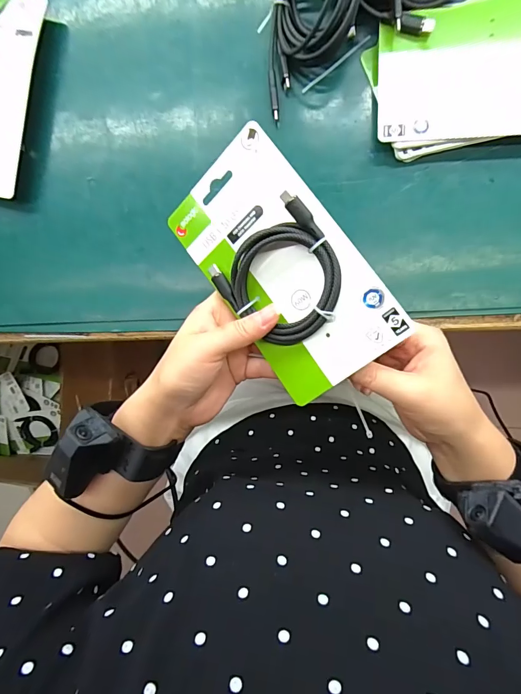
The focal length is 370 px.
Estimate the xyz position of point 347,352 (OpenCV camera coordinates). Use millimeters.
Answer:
(60, 4, 258)

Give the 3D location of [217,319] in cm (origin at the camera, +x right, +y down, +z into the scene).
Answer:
(-3.3, -2.1, 28.4)

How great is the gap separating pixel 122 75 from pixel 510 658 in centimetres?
50.5

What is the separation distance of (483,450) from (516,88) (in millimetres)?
279

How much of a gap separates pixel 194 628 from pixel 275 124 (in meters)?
0.365

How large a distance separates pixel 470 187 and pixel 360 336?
0.171 meters

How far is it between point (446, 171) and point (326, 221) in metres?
0.141

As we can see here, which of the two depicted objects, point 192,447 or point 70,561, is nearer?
point 70,561

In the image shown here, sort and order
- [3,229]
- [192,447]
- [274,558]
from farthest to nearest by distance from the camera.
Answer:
[192,447] > [3,229] > [274,558]

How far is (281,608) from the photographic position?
202 mm

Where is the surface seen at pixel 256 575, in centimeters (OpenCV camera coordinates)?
(-0.2, 13.3, 21.8)

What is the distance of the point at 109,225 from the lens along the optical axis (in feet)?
1.140

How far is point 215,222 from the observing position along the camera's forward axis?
281mm

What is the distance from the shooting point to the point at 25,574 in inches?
10.51

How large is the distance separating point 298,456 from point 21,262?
1.096 ft

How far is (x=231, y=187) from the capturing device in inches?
10.67

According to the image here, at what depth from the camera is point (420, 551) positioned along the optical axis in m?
0.239

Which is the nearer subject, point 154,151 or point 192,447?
point 154,151

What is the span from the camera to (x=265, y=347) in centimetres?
28.0

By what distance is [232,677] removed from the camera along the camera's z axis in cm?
17.4

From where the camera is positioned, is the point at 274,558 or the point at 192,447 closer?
the point at 274,558

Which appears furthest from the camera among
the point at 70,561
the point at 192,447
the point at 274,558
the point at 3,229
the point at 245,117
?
the point at 192,447

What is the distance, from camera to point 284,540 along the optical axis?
0.239m
